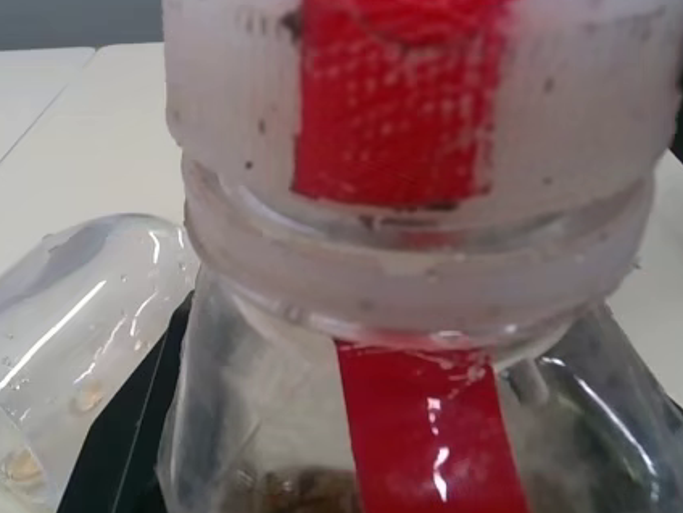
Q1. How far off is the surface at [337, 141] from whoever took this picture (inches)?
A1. Estimated at 2.4 inches.

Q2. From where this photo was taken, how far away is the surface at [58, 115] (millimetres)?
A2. Close to 440 millimetres.

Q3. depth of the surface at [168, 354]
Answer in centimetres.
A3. Maybe 7.3 centimetres.

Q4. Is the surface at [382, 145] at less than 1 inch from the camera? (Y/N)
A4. N

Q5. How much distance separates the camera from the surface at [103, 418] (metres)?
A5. It's roughly 0.069 metres from the lens.

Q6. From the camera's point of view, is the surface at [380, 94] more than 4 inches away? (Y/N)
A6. N

